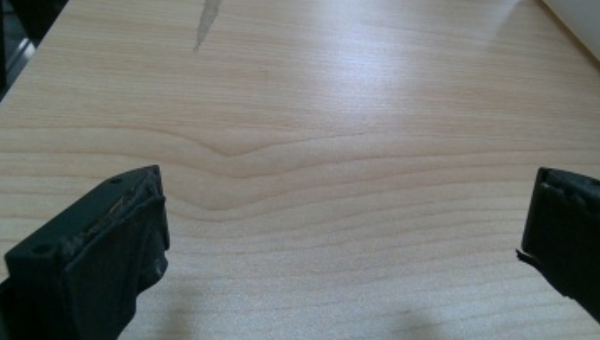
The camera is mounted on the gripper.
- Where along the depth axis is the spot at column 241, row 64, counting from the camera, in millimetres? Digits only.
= 180
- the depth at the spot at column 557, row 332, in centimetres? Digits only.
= 11
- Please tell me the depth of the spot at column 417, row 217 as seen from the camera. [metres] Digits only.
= 0.14
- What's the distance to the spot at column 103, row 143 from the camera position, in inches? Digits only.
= 6
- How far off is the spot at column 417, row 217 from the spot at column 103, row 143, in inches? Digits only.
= 5
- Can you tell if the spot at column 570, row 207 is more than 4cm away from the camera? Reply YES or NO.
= YES
